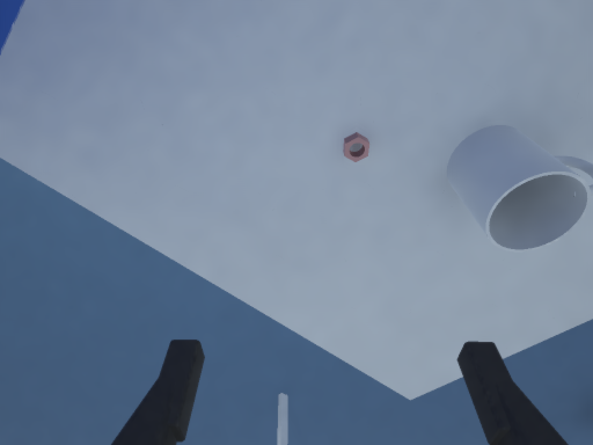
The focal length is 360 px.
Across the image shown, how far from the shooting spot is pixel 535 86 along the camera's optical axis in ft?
1.174

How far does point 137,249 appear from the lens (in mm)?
1706

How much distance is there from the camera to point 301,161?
0.404 m

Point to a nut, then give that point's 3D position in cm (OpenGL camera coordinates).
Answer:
(359, 153), at (6.9, 7.6, -39.0)

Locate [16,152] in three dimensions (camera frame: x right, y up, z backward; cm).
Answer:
(-30.7, 7.7, -39.2)

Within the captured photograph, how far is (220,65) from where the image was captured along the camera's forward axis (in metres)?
0.341

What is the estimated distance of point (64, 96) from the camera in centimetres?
35.7

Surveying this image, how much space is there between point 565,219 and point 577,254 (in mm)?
207

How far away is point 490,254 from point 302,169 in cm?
29.3

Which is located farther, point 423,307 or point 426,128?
point 423,307

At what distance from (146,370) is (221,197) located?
7.584 ft

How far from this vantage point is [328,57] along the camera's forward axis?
33.9 cm

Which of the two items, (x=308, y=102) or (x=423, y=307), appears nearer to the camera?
(x=308, y=102)

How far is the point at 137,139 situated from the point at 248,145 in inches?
4.71

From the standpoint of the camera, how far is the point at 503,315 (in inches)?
22.55

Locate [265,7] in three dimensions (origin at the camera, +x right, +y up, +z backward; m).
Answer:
(-0.027, 0.189, -0.314)

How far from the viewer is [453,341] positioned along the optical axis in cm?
61.2

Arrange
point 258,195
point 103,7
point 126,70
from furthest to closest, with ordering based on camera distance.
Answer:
point 258,195
point 126,70
point 103,7
